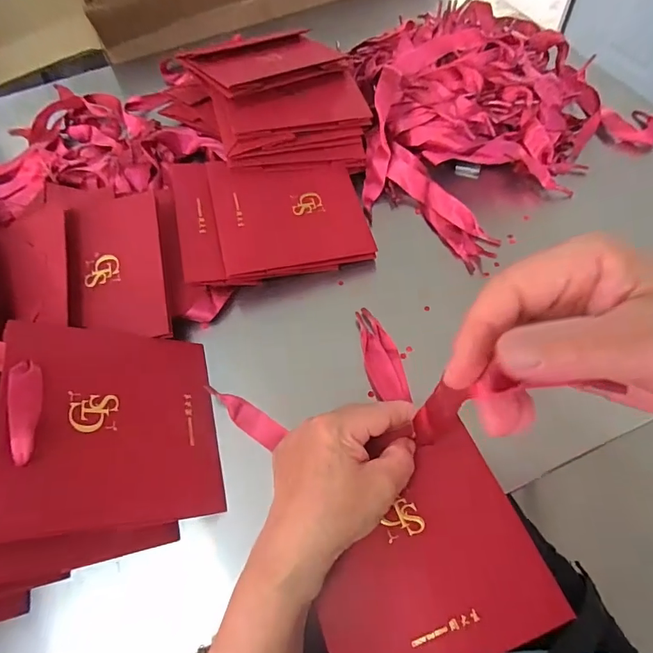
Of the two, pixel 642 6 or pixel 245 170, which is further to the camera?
pixel 642 6

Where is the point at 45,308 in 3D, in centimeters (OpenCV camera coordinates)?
(-22.8, -1.4, 35.7)

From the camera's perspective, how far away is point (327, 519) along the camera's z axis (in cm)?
24.3

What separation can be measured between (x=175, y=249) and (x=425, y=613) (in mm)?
335

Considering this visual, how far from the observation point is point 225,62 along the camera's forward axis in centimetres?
45.5

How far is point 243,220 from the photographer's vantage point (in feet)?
1.349

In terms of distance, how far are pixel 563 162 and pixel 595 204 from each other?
5.7cm

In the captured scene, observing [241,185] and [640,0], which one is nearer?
[241,185]

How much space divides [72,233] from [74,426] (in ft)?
0.619

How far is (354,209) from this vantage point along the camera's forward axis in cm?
42.9

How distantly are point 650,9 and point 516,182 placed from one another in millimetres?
1736

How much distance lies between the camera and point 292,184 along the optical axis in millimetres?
438

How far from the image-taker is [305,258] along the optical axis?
409 millimetres

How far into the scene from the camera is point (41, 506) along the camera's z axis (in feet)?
0.813

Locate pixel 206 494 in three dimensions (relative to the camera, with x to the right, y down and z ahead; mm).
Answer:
(-84, 118, 309)

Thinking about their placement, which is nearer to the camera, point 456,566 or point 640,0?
point 456,566

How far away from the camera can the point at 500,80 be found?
0.420m

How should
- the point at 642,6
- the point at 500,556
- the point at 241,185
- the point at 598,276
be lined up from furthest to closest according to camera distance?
1. the point at 642,6
2. the point at 241,185
3. the point at 500,556
4. the point at 598,276

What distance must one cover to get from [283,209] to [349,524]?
29.1cm

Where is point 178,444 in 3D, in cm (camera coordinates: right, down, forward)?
(-10.5, 8.4, 31.2)

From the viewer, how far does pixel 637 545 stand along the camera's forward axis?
0.948 m

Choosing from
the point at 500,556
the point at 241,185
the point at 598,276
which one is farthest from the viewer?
the point at 241,185

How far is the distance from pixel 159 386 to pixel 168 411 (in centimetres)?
2.0
